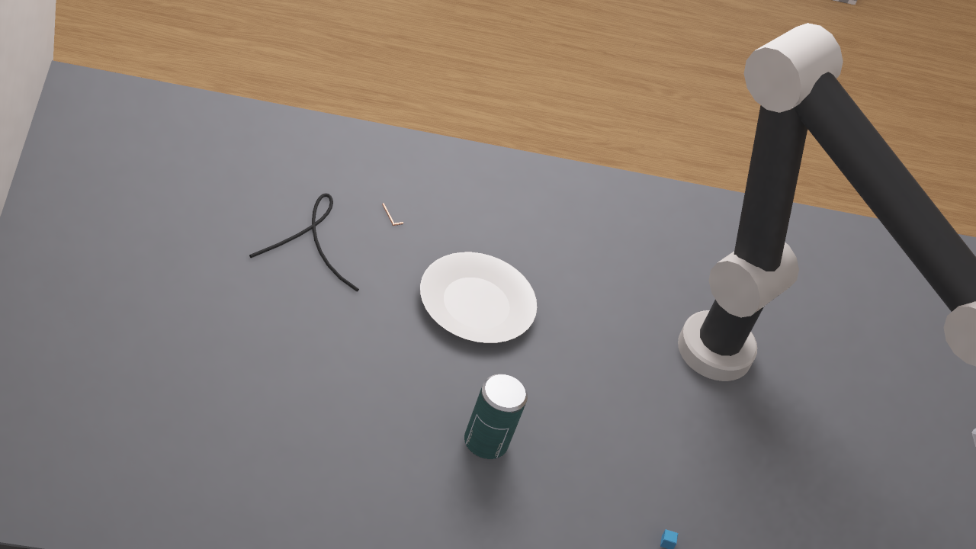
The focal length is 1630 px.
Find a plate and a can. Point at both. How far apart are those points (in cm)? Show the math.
Plate: pixel (478, 297), depth: about 254.4 cm
Can: pixel (496, 416), depth: about 226.6 cm
Difference across the image: about 16.4 cm
Depth difference = 254.4 - 226.6 = 27.8 cm
Total distance = sqrt(difference across the image^2 + depth difference^2) = sqrt(16.4^2 + 27.8^2) = 32.3 cm
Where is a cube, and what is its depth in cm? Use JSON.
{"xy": [669, 539], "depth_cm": 229.7}
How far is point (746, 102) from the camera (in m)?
4.366
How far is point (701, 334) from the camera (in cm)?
255.0
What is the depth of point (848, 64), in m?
4.589
